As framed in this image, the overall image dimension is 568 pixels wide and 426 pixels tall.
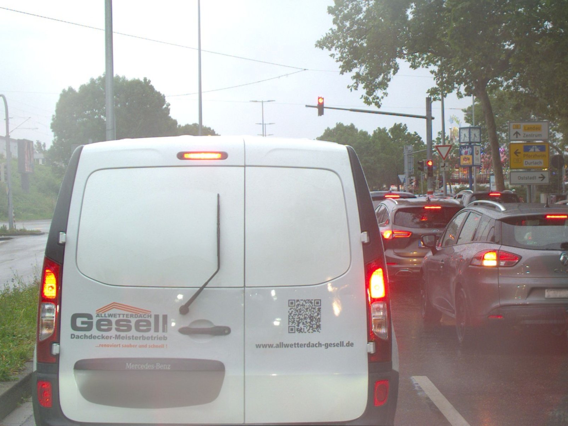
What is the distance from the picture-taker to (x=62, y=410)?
547 cm

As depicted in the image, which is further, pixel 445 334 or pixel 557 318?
pixel 557 318

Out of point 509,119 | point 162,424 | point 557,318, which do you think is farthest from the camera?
point 509,119

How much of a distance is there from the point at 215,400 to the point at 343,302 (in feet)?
2.37

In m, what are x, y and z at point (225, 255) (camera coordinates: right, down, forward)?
(-0.27, 0.19, 5.49)

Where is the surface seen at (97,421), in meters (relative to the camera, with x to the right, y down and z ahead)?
(-0.84, 0.94, 5.50)

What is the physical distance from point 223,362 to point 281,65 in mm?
1361

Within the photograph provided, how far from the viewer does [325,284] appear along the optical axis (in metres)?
5.52

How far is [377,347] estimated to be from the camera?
18.1 ft

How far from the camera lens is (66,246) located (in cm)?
552

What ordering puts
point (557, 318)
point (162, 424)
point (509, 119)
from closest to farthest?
1. point (162, 424)
2. point (557, 318)
3. point (509, 119)

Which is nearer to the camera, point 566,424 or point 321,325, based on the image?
point 321,325

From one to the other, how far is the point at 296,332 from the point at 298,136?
2.88 ft

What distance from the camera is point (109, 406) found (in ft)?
18.0

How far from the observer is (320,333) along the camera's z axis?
5.49m

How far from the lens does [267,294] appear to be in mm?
5502

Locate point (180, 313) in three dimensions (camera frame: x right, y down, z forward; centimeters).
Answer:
(-47, 45, 548)

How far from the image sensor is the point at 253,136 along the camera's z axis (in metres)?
5.51

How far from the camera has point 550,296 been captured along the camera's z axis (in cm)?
1135

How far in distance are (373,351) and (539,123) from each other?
39.1m

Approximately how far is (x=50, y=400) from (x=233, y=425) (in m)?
0.85

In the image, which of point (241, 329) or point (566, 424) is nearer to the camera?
point (241, 329)

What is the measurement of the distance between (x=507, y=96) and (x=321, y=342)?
129 feet
